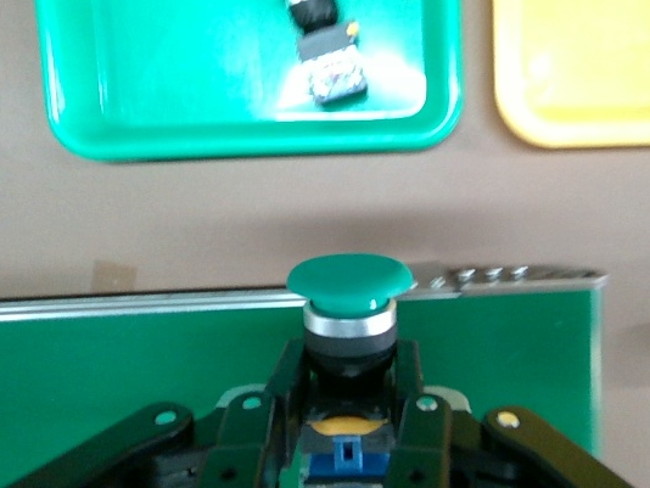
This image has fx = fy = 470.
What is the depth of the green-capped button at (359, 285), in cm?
14.9
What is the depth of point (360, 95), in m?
0.306
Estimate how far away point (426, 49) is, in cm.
29.9
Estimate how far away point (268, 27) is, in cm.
30.3
